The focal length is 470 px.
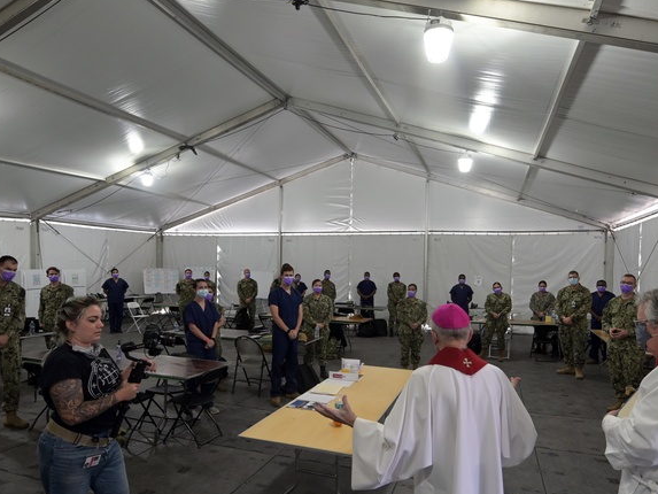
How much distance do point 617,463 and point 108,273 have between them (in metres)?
15.7

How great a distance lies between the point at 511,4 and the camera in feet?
11.9

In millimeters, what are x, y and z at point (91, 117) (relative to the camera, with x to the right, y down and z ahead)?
(-4061, -2165, 8443)

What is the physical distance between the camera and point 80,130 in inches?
347

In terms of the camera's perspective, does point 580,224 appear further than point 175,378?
Yes

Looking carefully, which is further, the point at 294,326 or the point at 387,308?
the point at 387,308

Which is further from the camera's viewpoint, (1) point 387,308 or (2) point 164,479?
(1) point 387,308

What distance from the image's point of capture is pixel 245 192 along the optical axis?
1578 cm

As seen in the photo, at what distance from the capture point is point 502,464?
2.11 meters

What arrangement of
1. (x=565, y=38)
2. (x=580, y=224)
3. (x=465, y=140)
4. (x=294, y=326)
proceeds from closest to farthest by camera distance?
(x=565, y=38), (x=294, y=326), (x=465, y=140), (x=580, y=224)

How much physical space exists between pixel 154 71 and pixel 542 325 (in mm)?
8873

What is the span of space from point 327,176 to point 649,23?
11965 mm

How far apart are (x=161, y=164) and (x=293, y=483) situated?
921 centimetres

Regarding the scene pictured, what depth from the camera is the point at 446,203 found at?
536 inches

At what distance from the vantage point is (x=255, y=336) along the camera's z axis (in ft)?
23.1

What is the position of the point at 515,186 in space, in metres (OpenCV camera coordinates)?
(4.44, -1.38, 11.23)

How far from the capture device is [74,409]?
2.32m

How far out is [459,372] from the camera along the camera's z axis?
6.62 feet

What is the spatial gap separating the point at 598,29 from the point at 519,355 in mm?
8665

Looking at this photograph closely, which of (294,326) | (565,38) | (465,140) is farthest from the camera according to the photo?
(465,140)

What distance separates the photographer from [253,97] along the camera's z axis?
9.42m

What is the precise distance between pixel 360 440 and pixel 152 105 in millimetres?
7893

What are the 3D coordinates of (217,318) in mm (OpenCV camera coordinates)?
(-1481, 987, 6292)
